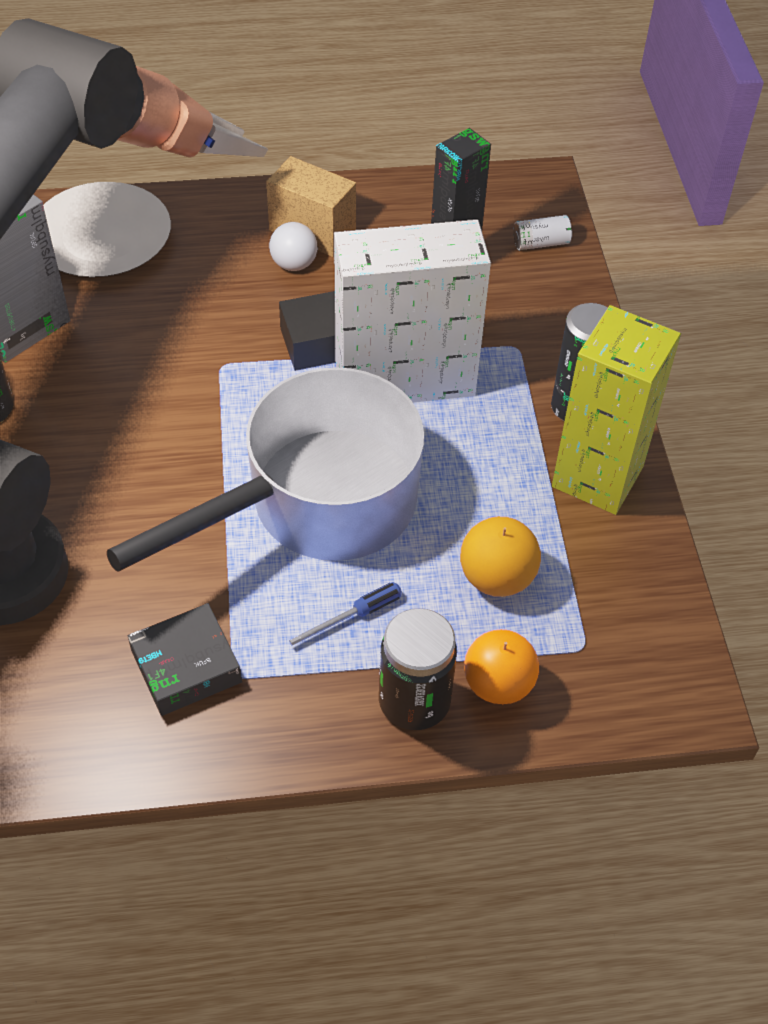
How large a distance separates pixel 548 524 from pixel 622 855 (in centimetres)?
68.1

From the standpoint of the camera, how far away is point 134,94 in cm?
124.2

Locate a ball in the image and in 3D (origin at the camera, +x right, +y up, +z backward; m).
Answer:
(293, 246), at (-0.102, 0.299, -1.514)

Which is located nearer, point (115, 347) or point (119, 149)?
point (115, 347)

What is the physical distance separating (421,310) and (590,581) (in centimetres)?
31.3

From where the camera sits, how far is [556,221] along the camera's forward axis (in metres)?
1.568

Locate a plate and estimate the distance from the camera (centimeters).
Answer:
[105,228], 158.6 centimeters

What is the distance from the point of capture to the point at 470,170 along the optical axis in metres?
1.426

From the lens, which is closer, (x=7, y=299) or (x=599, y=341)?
(x=599, y=341)

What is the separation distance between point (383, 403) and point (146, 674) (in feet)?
1.190

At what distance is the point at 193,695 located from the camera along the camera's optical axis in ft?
3.971

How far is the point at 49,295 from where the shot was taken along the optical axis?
4.760ft

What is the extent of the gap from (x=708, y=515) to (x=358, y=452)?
96.0 centimetres

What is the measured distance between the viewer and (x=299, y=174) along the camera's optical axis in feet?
5.063

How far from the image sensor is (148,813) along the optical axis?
116.4cm

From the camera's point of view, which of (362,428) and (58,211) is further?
(58,211)

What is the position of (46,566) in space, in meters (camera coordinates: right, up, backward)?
(-0.317, -0.051, -1.264)

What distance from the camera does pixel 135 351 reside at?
4.843 feet

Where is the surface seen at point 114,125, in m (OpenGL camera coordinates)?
(-0.246, 0.353, -1.228)
